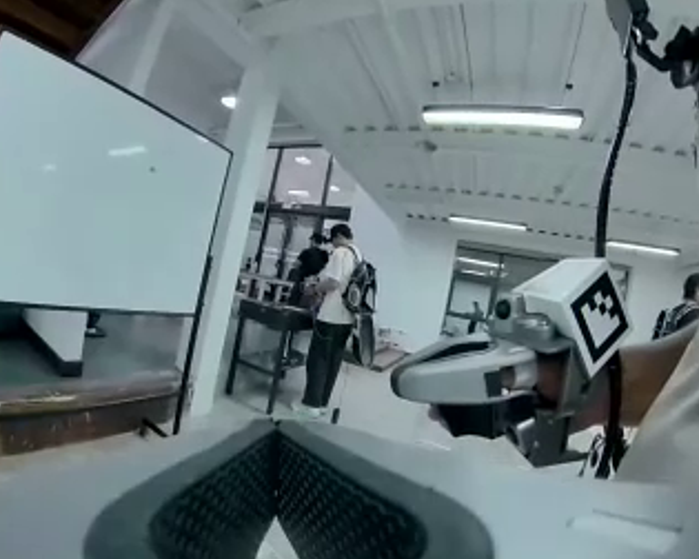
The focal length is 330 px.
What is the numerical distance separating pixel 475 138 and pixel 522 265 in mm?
2735

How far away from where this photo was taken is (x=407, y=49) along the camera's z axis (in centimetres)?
220.4

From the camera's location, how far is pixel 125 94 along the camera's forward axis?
1002 mm

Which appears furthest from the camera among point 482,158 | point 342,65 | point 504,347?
point 482,158

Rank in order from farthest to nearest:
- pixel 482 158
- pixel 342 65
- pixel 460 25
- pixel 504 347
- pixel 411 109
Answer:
pixel 482 158
pixel 411 109
pixel 342 65
pixel 460 25
pixel 504 347

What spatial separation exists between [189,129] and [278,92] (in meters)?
1.316

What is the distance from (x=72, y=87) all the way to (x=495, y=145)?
136.85 inches

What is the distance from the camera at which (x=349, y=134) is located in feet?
12.015

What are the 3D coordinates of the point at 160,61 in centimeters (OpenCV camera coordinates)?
(-121.2, -150.1, 175.8)

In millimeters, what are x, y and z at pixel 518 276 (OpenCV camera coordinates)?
(2670, -35, 5239)

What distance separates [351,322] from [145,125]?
2223mm

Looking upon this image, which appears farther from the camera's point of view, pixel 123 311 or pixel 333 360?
pixel 333 360

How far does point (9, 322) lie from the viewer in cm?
148.4

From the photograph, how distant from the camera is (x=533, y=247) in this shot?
5296mm

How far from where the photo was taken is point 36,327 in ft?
5.069

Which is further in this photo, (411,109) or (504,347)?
(411,109)

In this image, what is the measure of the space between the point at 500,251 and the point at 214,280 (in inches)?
182.59

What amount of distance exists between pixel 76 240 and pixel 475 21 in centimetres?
254.1

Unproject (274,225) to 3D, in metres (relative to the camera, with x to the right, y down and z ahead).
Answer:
(-1.152, -0.848, 5.047)

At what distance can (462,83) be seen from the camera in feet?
8.181

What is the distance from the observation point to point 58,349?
56.17 inches

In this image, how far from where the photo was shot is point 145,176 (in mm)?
1173

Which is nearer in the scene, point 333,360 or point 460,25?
point 460,25
